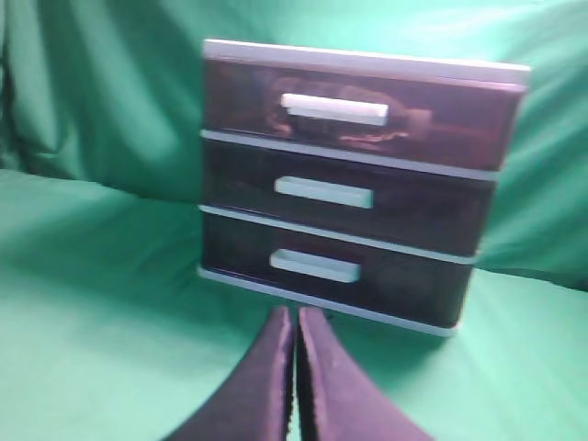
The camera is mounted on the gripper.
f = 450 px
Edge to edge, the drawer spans 9 cm.
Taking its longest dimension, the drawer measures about 31 cm.
